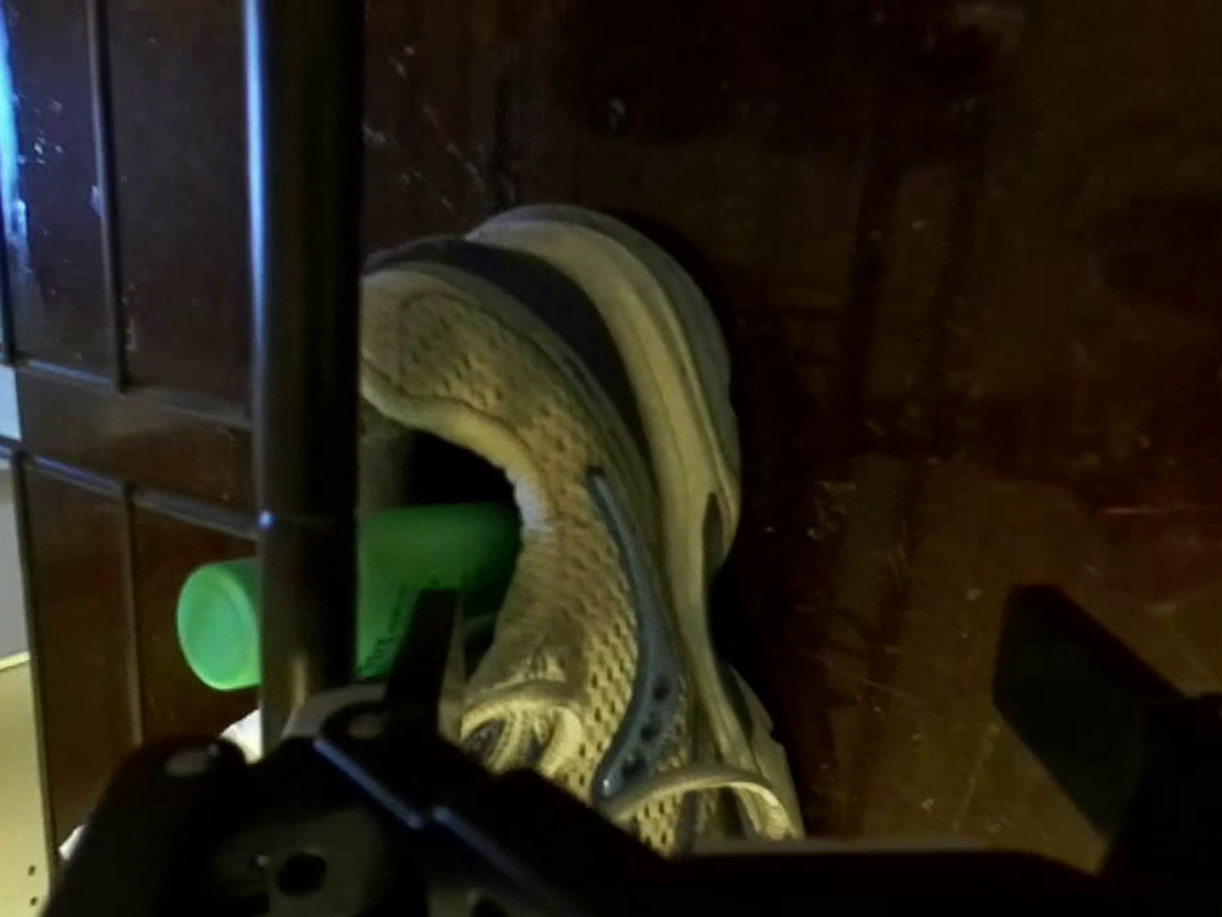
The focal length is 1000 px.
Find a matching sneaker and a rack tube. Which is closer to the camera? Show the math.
Matching sneaker: pixel (611, 546), depth ≈ 21.5 cm
Rack tube: pixel (306, 340), depth ≈ 13.5 cm
Comparison: 13.5 < 21.5
Answer: rack tube
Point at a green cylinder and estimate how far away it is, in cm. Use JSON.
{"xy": [431, 561], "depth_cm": 21.4}
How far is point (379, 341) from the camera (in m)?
0.204
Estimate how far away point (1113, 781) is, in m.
0.129
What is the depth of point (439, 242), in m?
0.234
